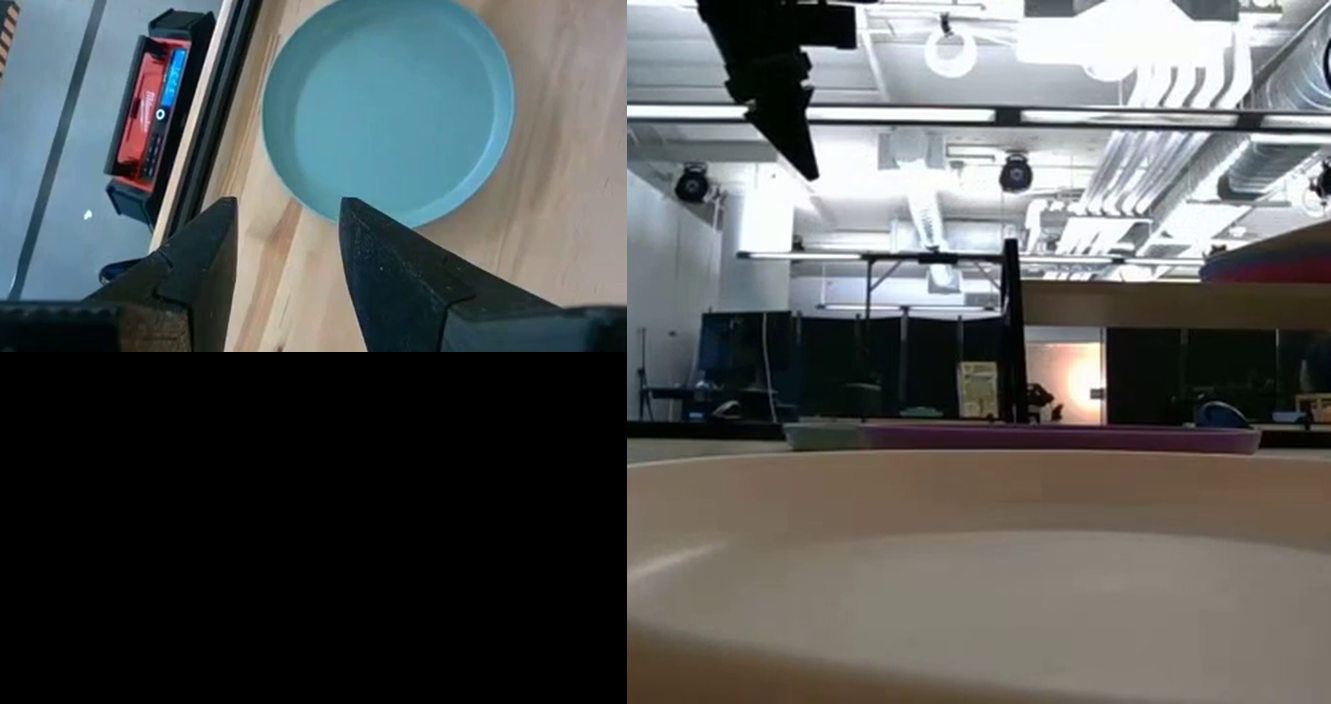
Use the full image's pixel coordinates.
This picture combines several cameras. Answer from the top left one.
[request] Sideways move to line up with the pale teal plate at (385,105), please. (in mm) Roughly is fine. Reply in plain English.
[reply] For the pale teal plate at (385,105): 91 millimetres to the right.
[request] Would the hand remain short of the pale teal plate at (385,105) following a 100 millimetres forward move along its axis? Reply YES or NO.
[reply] YES
